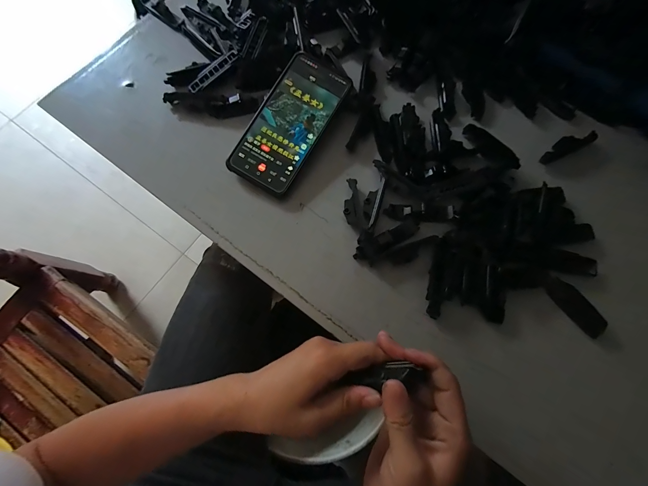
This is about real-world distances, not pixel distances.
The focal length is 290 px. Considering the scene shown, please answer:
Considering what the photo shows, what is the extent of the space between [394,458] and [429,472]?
0.077 ft

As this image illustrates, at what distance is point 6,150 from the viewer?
1.00m

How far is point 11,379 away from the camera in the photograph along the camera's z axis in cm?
52.9

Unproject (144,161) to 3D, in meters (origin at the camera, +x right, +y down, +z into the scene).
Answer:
(-0.217, -0.099, 0.354)

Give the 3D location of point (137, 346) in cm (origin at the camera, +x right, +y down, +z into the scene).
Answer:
(-34.0, 18.9, 53.2)

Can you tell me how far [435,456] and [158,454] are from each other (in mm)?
223

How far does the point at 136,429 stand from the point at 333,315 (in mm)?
193

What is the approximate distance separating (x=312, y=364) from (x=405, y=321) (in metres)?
0.13

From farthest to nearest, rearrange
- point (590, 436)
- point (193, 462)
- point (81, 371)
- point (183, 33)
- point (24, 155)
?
1. point (24, 155)
2. point (81, 371)
3. point (183, 33)
4. point (193, 462)
5. point (590, 436)

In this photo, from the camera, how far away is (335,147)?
357mm

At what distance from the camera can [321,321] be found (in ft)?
1.00

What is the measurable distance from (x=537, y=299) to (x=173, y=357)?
452mm

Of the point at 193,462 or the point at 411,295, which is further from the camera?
the point at 193,462

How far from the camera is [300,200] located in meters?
0.34

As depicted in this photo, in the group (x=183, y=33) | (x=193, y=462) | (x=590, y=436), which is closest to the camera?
(x=590, y=436)

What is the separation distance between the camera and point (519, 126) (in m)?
0.38

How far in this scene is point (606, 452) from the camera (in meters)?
0.29

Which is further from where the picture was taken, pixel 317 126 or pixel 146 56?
pixel 146 56

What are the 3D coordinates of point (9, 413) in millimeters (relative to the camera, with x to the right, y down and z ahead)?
(-564, 305, 523)

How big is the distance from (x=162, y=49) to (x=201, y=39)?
0.05 meters

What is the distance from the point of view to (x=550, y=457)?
0.919 ft

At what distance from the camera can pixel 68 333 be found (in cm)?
54.8

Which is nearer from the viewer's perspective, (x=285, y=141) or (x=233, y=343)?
(x=285, y=141)
